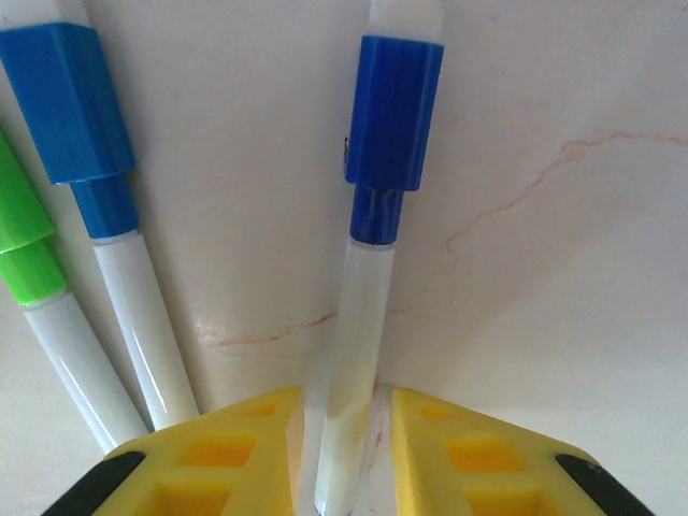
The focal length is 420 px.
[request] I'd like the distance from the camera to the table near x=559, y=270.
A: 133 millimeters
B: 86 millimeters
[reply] B
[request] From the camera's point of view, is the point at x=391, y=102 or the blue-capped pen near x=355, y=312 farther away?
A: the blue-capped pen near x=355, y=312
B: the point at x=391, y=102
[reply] A
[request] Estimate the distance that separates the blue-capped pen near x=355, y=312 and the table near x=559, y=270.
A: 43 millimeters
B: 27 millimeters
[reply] A
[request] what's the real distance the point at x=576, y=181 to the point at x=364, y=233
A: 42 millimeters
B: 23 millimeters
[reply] A
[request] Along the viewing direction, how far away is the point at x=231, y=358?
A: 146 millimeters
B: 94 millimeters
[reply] B
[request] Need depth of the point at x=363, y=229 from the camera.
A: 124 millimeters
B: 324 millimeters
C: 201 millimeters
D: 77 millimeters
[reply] D
